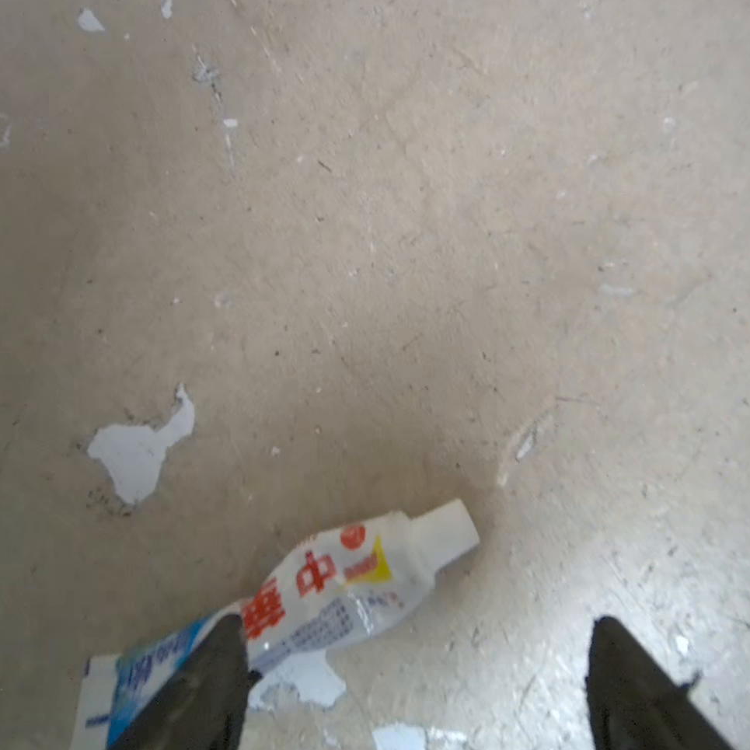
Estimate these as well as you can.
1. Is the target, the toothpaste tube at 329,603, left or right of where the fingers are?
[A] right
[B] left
B
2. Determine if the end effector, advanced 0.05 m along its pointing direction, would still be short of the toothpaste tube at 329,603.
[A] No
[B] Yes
A
